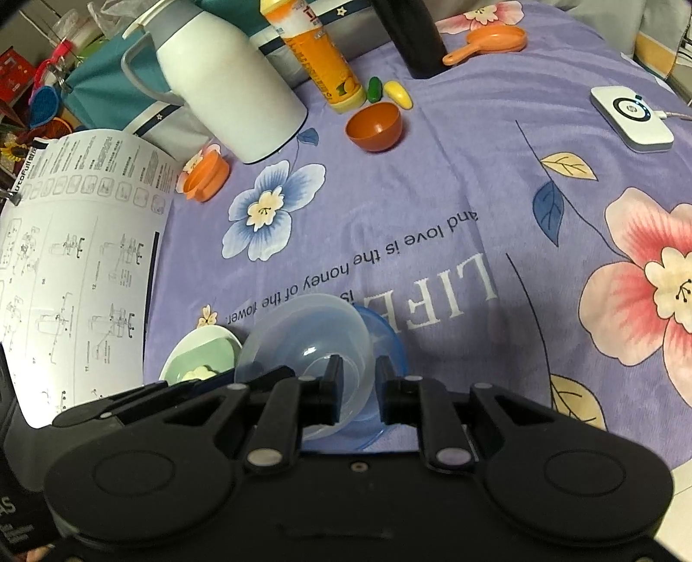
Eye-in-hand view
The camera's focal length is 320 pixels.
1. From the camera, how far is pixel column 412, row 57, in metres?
Pixel column 412, row 57 appears at a camera distance of 0.350 metres.
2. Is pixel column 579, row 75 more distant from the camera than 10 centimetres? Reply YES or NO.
YES
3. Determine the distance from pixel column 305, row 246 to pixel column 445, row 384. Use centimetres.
The actual distance between pixel column 305, row 246 and pixel column 445, row 384 is close to 20.1 centimetres.
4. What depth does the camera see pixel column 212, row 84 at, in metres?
Pixel column 212, row 84 has a depth from the camera of 0.346 metres.
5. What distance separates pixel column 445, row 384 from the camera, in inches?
Measured from the camera, pixel column 445, row 384 is 8.1 inches away.
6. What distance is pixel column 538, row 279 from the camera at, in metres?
The camera is separated from pixel column 538, row 279 by 0.204 metres.
